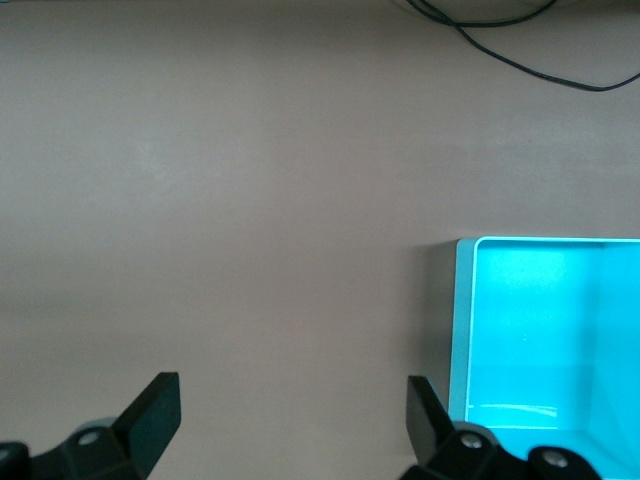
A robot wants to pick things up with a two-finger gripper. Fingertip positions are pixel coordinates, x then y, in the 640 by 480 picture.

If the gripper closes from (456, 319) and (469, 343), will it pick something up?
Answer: No

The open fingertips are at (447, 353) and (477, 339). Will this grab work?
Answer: Yes

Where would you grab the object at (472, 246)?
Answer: [[448, 327], [477, 333]]

